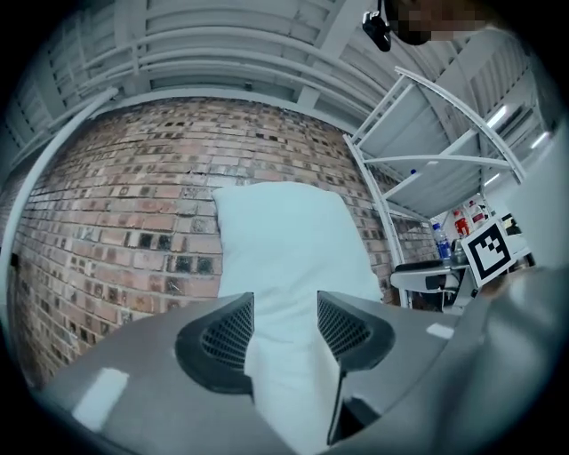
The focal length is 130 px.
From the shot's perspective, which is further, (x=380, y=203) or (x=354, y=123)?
(x=354, y=123)

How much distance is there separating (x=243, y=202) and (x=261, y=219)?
2.59 inches

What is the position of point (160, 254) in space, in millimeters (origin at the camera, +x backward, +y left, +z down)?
(-306, 363, 81)

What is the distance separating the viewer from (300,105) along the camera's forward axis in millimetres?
1060

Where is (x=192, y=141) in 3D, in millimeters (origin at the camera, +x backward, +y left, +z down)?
(-502, 438, -408)

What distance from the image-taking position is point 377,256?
559mm

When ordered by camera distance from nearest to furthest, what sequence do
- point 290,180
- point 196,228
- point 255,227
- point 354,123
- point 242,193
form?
point 255,227, point 242,193, point 196,228, point 290,180, point 354,123

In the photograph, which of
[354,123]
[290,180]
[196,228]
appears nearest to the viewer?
[196,228]

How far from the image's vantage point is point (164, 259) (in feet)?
1.005

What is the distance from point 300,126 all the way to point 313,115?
0.410 meters

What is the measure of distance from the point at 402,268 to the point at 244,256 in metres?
0.307

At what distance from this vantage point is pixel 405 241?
0.696 meters

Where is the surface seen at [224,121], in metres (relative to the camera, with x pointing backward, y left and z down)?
(-0.624, 0.349, -0.619)

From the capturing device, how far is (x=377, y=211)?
0.698 meters

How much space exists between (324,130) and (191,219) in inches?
44.57

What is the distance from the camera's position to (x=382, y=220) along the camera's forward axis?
0.553m

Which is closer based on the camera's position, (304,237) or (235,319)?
(235,319)

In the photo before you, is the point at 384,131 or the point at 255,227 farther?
the point at 384,131

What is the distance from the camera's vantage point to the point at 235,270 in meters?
0.208

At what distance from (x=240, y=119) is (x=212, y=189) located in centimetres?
57.6

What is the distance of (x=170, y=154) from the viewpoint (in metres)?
0.441

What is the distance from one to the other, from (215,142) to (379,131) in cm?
95.9

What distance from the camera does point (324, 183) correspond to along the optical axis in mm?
635
